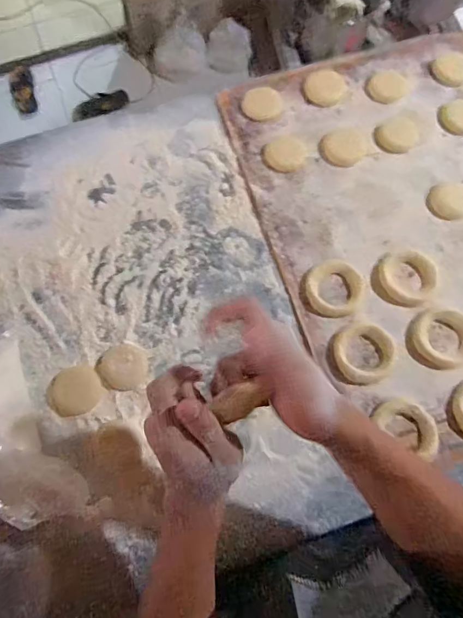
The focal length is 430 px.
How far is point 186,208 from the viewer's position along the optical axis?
0.614 metres

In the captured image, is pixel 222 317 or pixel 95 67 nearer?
pixel 222 317

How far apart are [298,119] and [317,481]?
505 mm

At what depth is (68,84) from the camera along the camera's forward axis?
5.572 ft

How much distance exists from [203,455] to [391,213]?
0.455 metres

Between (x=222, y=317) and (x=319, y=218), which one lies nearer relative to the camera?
(x=222, y=317)

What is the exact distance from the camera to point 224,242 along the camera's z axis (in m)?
0.604

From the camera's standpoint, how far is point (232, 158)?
0.635 meters

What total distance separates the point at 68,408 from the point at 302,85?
0.583m

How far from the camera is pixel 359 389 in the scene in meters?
0.545

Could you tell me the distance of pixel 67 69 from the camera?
5.595 feet

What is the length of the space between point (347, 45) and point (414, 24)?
286 mm

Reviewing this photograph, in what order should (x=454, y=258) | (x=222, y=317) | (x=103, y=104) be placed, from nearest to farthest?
1. (x=222, y=317)
2. (x=454, y=258)
3. (x=103, y=104)

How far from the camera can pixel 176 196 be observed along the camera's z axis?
2.028ft

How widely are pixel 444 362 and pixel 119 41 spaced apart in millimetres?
1908

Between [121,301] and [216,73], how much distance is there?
156.4 centimetres

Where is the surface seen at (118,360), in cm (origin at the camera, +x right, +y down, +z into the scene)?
(-14.3, 6.3, 53.3)

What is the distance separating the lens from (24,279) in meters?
0.562

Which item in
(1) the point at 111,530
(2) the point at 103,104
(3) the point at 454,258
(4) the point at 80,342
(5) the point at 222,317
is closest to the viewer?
(5) the point at 222,317

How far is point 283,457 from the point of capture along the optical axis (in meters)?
0.526

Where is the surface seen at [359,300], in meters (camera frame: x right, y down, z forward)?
(0.165, -0.013, 0.580)

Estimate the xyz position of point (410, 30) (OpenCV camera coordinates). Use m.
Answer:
(0.699, -1.095, 1.702)
